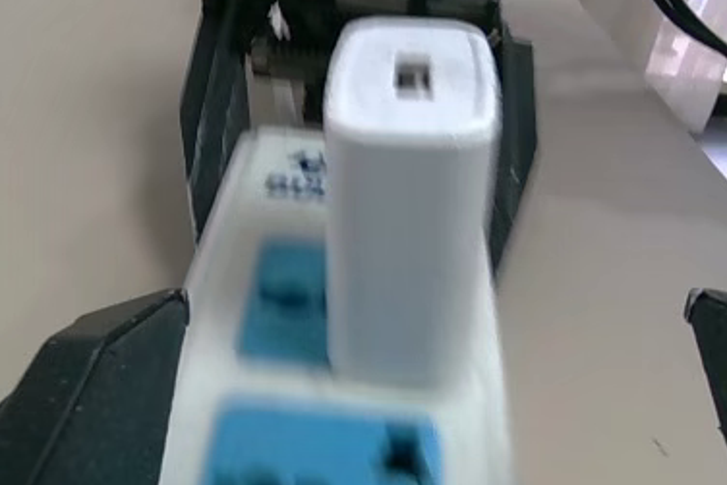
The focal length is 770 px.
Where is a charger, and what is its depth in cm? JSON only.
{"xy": [410, 182], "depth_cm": 10.7}
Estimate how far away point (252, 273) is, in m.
0.14
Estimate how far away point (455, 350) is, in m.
0.12
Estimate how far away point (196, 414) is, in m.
0.12
